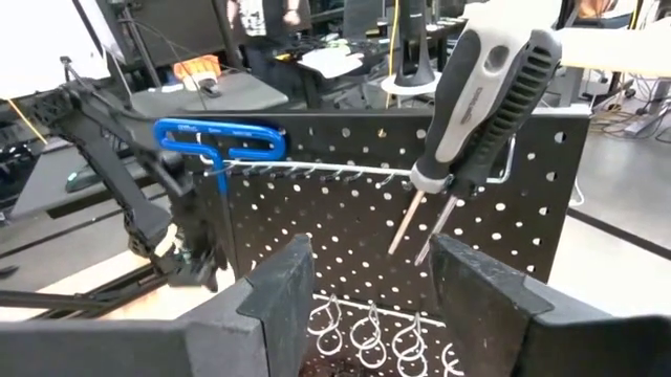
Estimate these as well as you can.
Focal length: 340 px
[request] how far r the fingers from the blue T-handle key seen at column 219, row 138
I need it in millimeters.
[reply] About 194 mm from the blue T-handle key seen at column 219, row 138.
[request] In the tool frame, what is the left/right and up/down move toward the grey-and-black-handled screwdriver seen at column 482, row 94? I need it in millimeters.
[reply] The alignment correction needed for the grey-and-black-handled screwdriver seen at column 482, row 94 in the gripper frame is 55 mm right and 42 mm up.
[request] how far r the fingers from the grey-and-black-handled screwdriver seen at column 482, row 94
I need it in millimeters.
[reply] About 96 mm from the grey-and-black-handled screwdriver seen at column 482, row 94.
